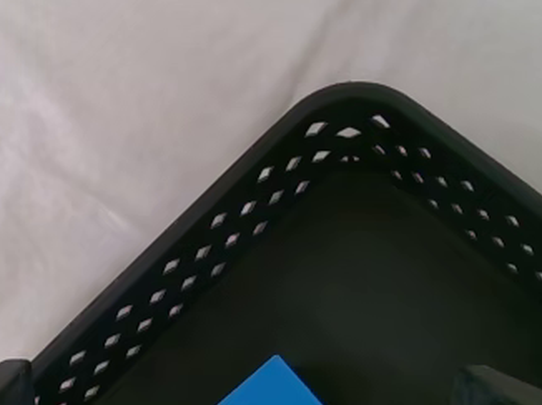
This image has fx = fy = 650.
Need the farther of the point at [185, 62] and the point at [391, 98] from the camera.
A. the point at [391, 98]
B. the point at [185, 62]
B.
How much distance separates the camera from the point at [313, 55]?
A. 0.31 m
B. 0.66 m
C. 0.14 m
A.
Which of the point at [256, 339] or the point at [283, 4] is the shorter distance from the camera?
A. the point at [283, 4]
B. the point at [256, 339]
B.
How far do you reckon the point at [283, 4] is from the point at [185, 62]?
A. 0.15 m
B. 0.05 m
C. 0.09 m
B.
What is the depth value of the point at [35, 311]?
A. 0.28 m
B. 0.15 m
A.
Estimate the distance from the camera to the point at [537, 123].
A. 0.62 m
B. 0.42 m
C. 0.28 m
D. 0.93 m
C.
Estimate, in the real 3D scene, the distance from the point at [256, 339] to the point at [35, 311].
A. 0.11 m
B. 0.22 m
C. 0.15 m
A.
